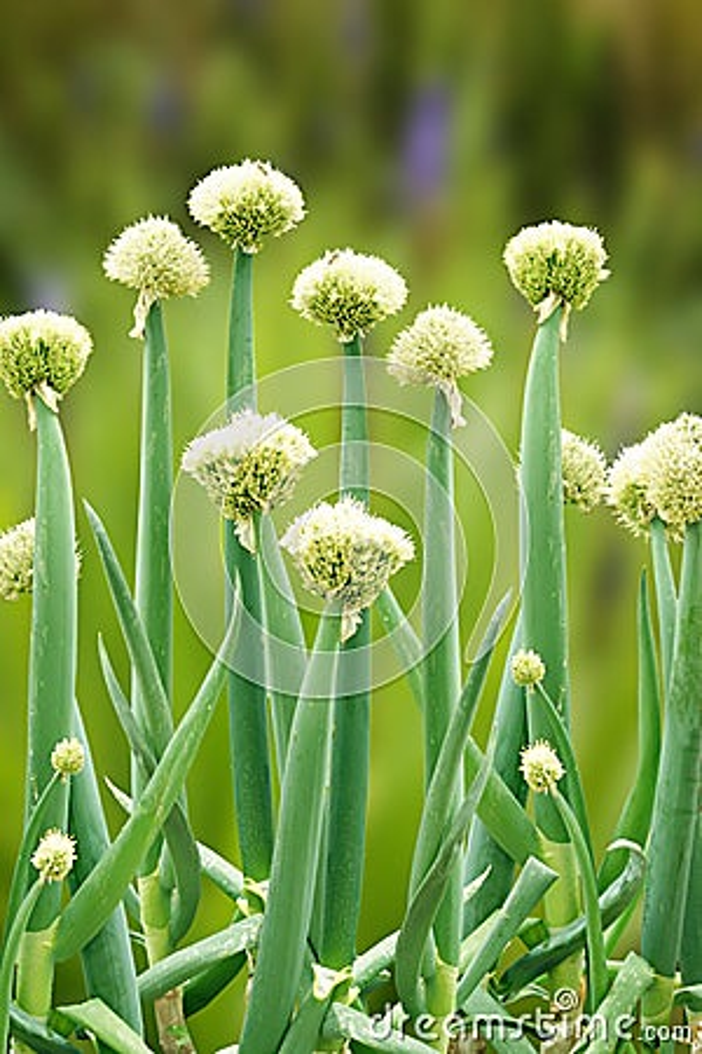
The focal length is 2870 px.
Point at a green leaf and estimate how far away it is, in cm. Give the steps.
Location: (143, 816)
Opposite edges: (64, 956), (237, 605)
Apparent size = √((237 − 64)² + (956 − 605)²) = 391 px
True size ≈ 16.2 cm
Distance from the camera = focal length × true size ÷ apparent size = 2870 × 16.2 ÷ 391 = 118.9 cm
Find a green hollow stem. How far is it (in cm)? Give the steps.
Location: (347, 710)
Opposite edges: (338, 968), (356, 336)
Apparent size = √((356 − 338)² + (968 − 336)²) = 632 px
True size ≈ 26.7 cm
Distance from the camera = focal length × true size ÷ apparent size = 2870 × 26.7 ÷ 632 = 121.2 cm
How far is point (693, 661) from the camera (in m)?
1.260
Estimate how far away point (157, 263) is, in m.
1.276
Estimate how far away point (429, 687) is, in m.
1.207
